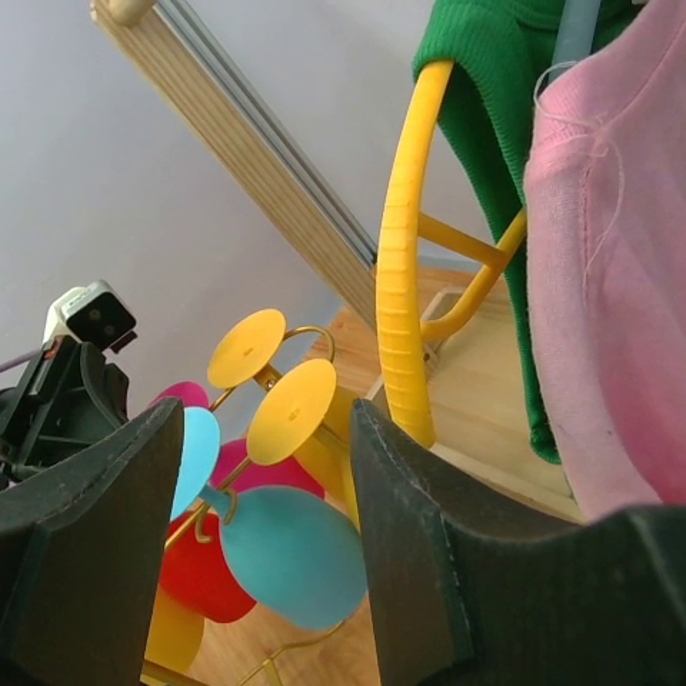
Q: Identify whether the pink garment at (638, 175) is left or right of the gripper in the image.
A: right
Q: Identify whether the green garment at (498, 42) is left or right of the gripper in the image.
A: right
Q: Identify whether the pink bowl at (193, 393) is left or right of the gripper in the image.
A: left
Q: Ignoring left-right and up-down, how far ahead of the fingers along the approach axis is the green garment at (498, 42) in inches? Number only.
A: 3.2
